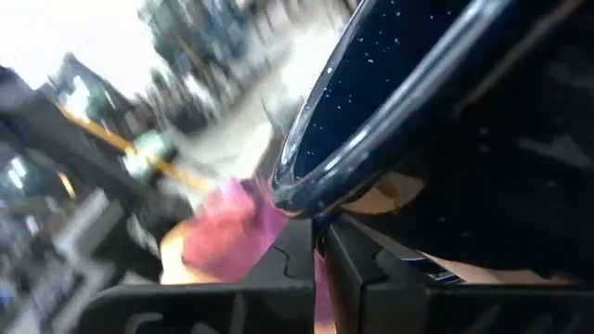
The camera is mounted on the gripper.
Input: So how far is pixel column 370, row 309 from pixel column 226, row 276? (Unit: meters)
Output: 0.19
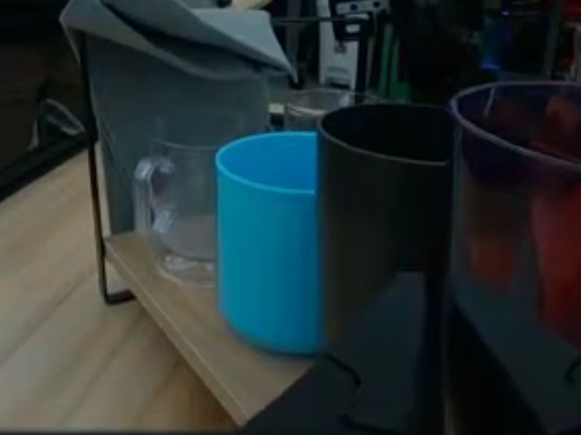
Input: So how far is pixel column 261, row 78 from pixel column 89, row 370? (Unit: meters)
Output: 0.19
